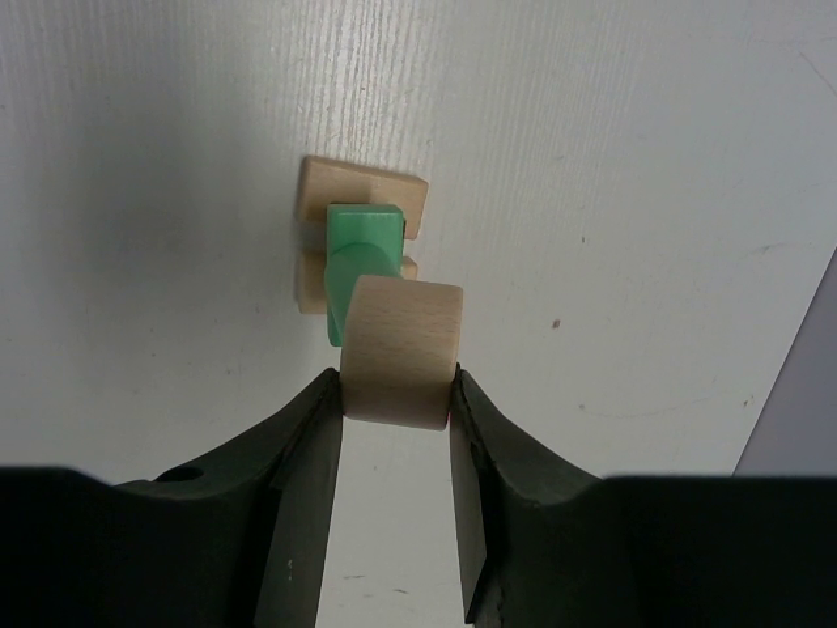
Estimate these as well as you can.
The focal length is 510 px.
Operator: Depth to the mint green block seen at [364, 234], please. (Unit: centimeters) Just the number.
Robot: 20.8
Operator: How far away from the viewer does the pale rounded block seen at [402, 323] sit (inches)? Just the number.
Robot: 5.4
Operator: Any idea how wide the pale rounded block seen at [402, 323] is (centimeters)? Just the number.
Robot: 3.0
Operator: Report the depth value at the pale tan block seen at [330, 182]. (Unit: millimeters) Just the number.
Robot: 240
